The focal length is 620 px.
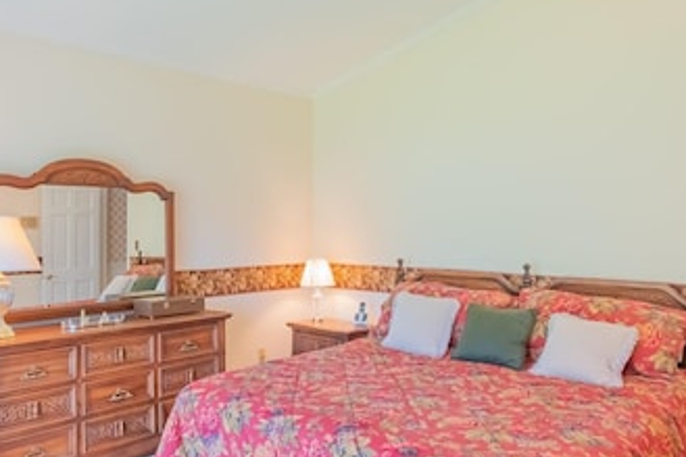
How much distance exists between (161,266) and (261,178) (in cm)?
120

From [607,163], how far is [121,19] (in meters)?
3.20

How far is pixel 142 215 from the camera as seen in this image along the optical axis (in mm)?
4311

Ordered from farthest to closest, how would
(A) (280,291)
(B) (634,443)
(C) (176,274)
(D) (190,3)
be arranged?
(A) (280,291), (C) (176,274), (D) (190,3), (B) (634,443)

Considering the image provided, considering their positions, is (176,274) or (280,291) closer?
(176,274)

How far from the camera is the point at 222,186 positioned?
4.87 m

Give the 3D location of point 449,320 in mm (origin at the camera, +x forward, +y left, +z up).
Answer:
(3959, -664, -577)

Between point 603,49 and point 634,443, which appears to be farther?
point 603,49

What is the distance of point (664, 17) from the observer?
3.77m

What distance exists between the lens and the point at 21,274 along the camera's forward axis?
12.1 ft

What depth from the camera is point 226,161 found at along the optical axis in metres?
4.89

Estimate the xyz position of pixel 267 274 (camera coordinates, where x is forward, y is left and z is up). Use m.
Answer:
(5.23, 0.65, -0.38)

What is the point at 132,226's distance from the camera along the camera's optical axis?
4247mm

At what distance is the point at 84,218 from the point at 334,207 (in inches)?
86.5

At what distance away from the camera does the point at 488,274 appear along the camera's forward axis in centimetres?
448

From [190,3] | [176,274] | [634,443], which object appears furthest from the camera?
[176,274]

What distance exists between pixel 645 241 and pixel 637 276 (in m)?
0.23

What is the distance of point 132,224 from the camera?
425cm

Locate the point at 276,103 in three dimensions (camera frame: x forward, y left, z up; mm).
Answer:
(5297, 590, 1089)

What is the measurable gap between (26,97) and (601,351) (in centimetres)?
363

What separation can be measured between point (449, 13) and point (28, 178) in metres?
3.13

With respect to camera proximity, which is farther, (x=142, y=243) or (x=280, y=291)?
(x=280, y=291)

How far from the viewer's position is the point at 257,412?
2.85 meters
